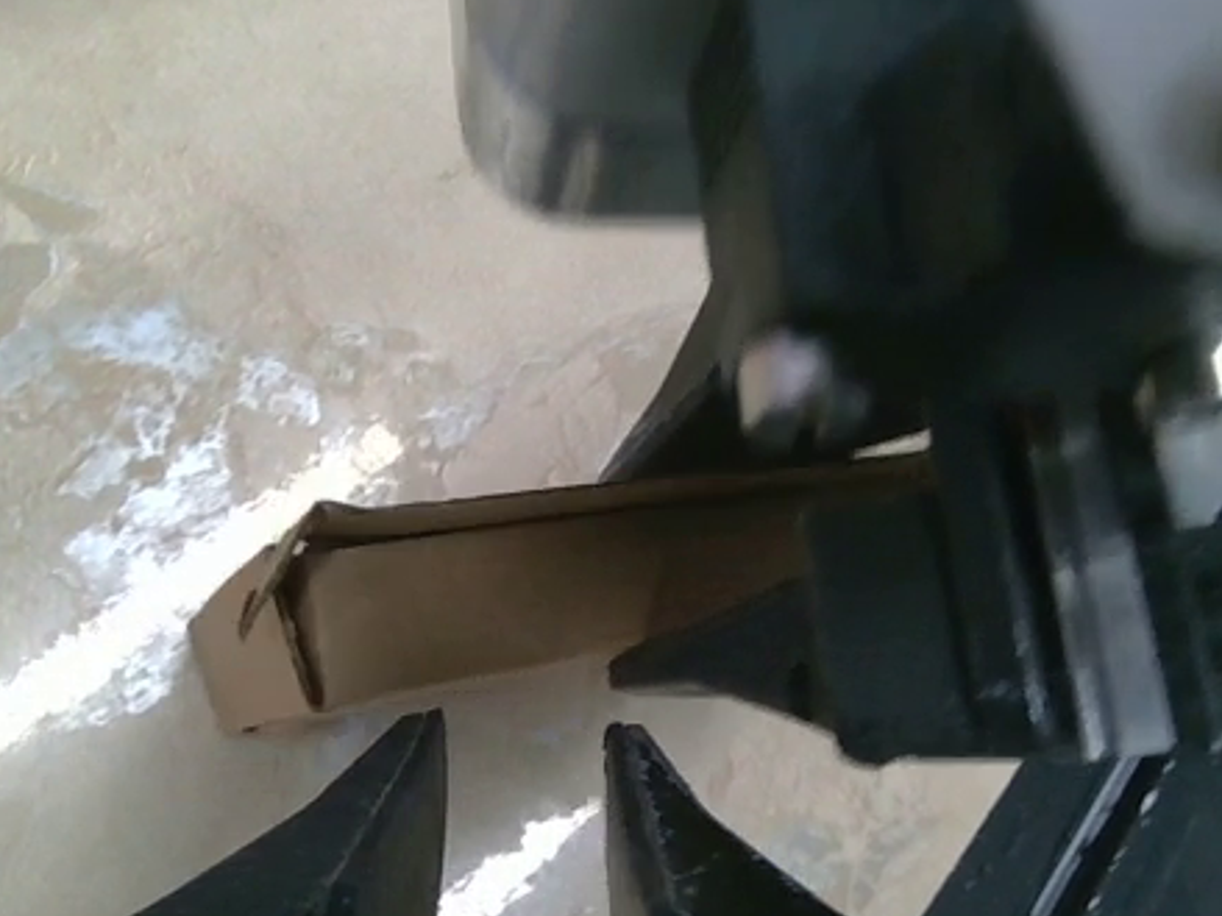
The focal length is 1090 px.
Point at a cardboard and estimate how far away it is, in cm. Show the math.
Pixel: (402, 599)
Opposite edges: (545, 490), (579, 654)
Size in pixels = sqrt((579 - 545)**2 + (654 - 490)**2) = 167 px
True size ~ 2.7 cm
Depth = focal length * true size / size in pixels = 1090 * 2.7 / 167 = 17.6 cm
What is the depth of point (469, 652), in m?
0.169
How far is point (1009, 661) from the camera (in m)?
0.091
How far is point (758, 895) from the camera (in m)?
0.087
